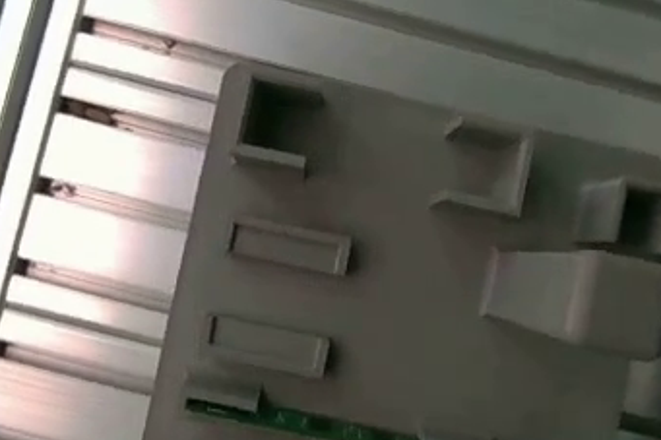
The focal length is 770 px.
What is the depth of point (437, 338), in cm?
36.0
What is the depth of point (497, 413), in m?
0.360
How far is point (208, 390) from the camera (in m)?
0.335
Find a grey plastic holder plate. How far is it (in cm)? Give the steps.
Location: (355, 210)
Endpoints: (180, 275), (625, 372)
Apparent size = √((625 - 180)² + (372 - 275)²) = 455 px
Real size ≈ 21.5 cm
Distance from the camera = focal length · real size / apparent size = 770 · 21.5 / 455 = 36.4 cm
